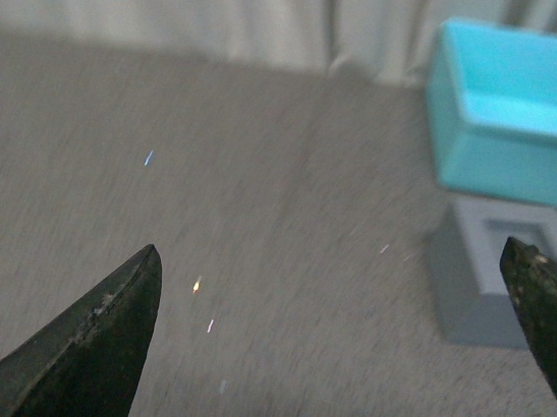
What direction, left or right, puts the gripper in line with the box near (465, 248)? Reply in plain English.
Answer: It's right for the box near (465, 248).
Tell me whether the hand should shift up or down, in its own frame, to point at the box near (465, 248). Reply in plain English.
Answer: It's down.
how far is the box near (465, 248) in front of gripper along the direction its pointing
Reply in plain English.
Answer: I'd say 16.3 cm.
